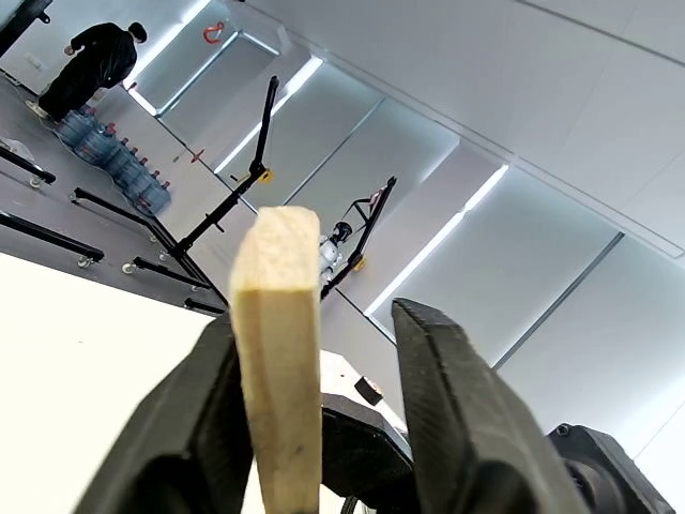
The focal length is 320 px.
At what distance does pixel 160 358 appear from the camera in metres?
0.42

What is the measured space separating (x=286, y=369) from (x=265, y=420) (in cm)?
1.2

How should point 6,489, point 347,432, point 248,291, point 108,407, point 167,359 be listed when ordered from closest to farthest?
point 248,291, point 347,432, point 6,489, point 108,407, point 167,359

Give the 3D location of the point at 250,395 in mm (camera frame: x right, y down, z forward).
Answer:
(-18, 22, 63)

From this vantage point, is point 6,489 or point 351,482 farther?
point 6,489

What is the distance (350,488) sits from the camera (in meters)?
0.14

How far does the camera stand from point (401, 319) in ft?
0.29

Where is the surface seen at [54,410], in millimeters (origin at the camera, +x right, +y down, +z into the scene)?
(-228, 103, 256)

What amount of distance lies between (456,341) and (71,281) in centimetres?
49.3

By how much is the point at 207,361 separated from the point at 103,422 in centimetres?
30.0

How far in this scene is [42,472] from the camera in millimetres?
212

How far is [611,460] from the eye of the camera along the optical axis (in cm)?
14.3

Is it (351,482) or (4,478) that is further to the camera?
(4,478)

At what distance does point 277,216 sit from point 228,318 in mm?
28

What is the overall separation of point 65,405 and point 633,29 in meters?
2.46

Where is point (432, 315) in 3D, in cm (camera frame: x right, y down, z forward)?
(2.3, 0.9, 8.4)

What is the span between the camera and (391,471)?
0.14 metres

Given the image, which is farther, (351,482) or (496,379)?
(351,482)

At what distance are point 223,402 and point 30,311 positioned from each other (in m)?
0.38

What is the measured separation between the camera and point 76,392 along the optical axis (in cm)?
28.6

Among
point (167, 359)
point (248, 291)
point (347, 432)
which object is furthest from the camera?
point (167, 359)

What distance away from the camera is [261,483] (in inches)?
2.87

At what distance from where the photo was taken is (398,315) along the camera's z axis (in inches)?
3.66
